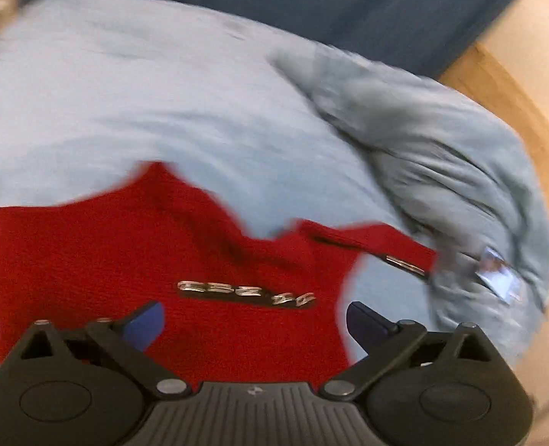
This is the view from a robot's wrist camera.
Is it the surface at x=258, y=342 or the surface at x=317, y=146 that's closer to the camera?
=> the surface at x=258, y=342
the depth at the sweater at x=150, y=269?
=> 11.6 in
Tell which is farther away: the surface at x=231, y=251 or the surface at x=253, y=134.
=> the surface at x=253, y=134
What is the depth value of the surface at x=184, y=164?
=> 16.8 in
